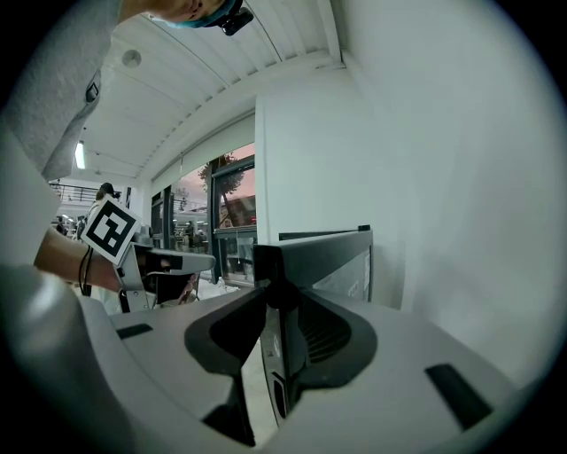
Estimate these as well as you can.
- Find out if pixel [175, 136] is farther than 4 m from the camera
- nope
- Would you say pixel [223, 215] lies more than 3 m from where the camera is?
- nope
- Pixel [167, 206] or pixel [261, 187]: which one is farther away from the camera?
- pixel [167, 206]
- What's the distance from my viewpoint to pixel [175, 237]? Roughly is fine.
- 2.2 m
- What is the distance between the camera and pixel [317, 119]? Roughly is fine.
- 0.9 m
